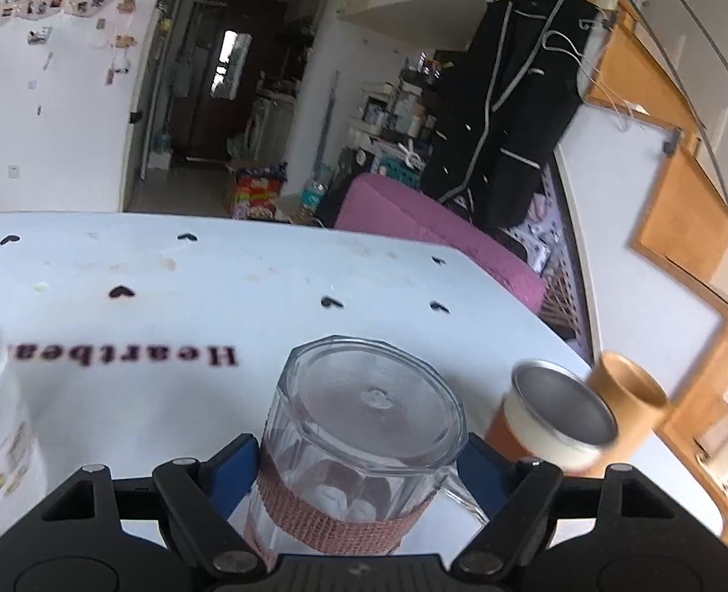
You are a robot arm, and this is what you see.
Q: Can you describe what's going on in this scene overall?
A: A black gripper with blue pads is around an upside-down clear glass mug wrapped in a reddish-brown woven band, over a white table decorated with dark hearts and lettering. Other cups stand to the right, and behind the table are a pink padded seat, dark hanging clothes and cluttered shelves. An open doorway at the back leads into a dim room.
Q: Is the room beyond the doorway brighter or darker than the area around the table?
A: The room beyond the doorway is noticeably darker than the area around the table.
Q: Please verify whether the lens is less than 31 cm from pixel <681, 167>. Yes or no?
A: no
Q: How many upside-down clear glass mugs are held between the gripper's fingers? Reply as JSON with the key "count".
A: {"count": 1}
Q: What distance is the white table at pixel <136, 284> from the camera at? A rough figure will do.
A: approx. 39 cm
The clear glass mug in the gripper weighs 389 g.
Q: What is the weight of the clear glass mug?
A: 389 g
